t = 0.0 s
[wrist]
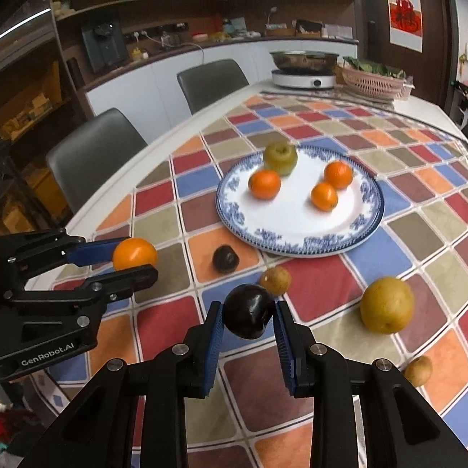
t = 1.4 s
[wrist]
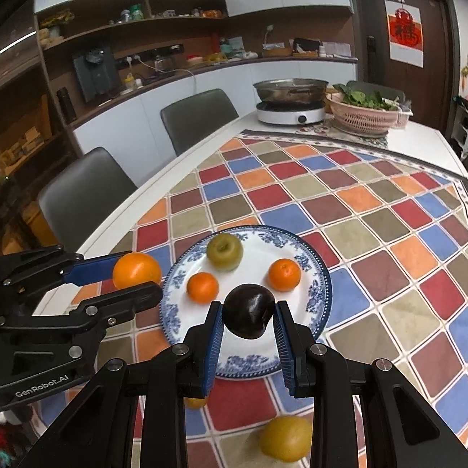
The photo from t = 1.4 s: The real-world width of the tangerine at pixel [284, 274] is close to 1.5 in.
